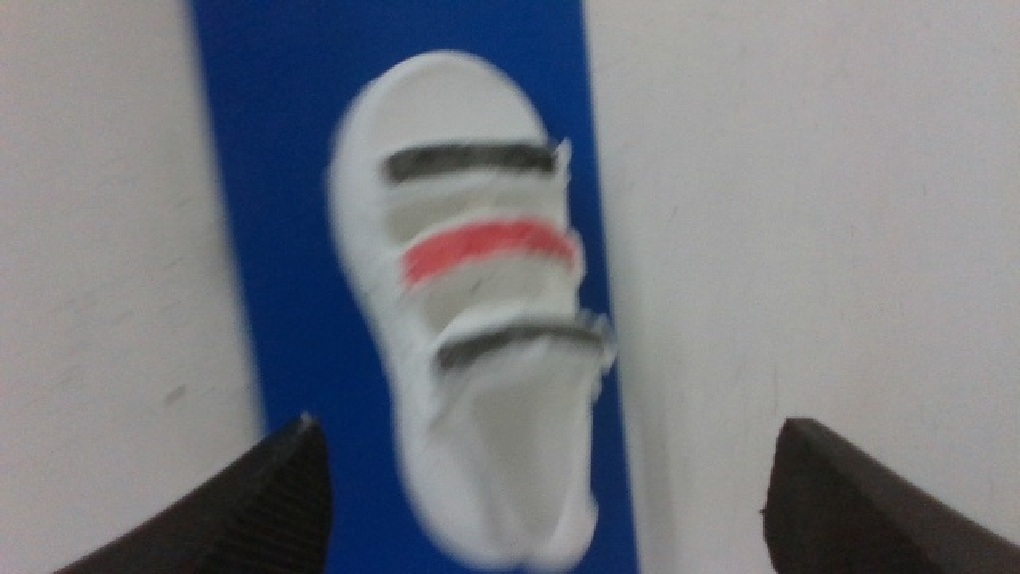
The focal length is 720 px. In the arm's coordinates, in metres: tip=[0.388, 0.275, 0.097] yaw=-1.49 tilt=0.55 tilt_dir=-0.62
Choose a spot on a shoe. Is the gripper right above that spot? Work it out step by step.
Shoe: pixel (478, 351)
Where the gripper would land: (452, 441)
Gap right in the picture ≈ 0.004 m
Gap up in the picture ≈ 0.021 m
Picture right, in the arm's axes = (cos(yaw), sin(yaw)) = (cos(-1.49), sin(-1.49)) = (0.081, -0.997)
Picture up, in the arm's axes = (-sin(yaw), cos(yaw)) = (0.997, 0.081)
Move = gap right * picture right + gap up * picture up = 0.004 * (0.081, -0.997) + 0.021 * (0.997, 0.081) = (0.021, -0.002) m
Goal = tip + move = (0.388, 0.275) + (0.021, -0.002) = (0.409, 0.273) m
Length of the move = sqrt(0.021^2 + (-0.002)^2) = 0.021 m
Lined up (within 0.02 m)? 0.021 >= 0.02, so no
